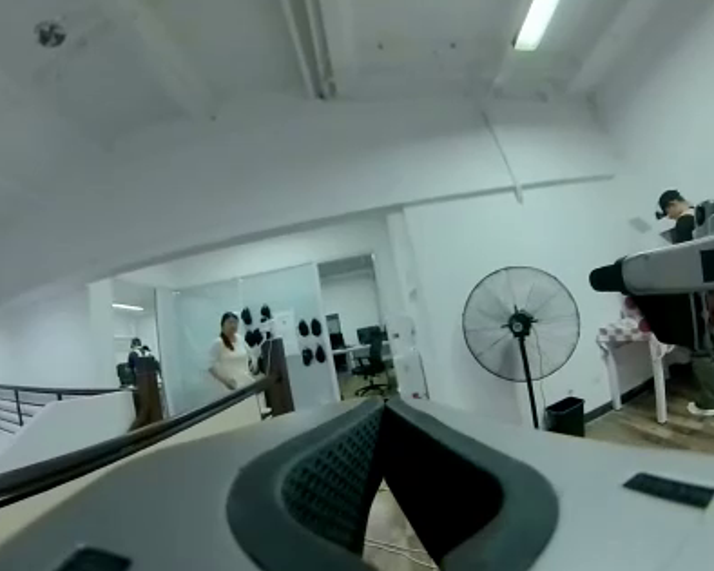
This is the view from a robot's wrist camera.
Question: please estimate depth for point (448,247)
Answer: 207.9 centimeters

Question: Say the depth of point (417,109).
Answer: 221.1 centimeters

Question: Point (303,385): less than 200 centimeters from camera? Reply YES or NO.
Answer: NO

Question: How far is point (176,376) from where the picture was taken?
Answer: 398.7 centimeters

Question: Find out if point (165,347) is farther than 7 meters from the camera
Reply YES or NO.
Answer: NO

